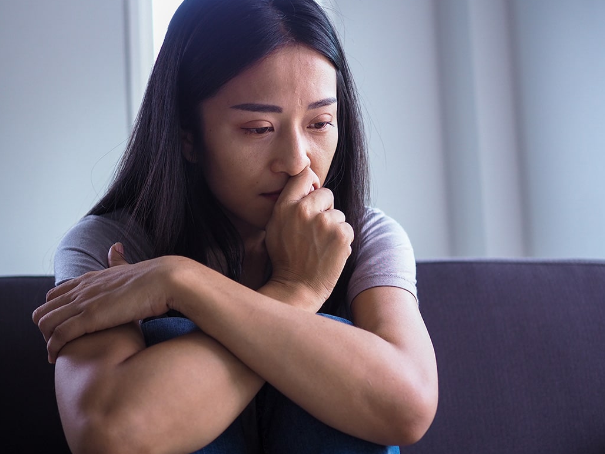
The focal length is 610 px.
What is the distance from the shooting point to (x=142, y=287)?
76 centimetres

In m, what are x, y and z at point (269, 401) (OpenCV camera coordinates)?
(-0.05, 0.24, 0.85)

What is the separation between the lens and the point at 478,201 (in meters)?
2.33

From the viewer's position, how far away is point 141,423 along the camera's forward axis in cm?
67

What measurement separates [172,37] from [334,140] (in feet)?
1.07

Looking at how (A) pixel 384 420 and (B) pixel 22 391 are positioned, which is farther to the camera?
(B) pixel 22 391

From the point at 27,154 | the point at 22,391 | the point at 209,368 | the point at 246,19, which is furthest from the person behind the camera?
the point at 27,154

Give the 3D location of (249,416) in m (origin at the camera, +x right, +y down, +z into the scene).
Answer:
(-0.08, 0.28, 0.90)

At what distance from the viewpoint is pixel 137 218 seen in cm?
102

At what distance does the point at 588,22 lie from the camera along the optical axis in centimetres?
200

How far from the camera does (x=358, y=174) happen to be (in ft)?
3.77

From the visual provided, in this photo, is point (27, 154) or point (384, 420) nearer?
point (384, 420)

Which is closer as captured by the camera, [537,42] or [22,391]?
[22,391]

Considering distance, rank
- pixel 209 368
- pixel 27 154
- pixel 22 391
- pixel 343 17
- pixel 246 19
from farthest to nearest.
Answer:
pixel 343 17
pixel 27 154
pixel 22 391
pixel 246 19
pixel 209 368

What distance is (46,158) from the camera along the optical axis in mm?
2011

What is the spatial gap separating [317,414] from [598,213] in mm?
1573

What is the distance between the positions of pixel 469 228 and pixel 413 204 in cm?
24

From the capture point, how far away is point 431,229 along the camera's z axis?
2.47 m

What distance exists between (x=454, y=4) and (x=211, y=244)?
5.86ft

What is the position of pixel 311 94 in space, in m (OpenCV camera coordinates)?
(0.01, -0.21, 0.96)

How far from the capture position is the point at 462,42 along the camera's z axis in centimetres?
237

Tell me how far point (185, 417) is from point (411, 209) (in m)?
1.87

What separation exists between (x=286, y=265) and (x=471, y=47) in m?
1.72
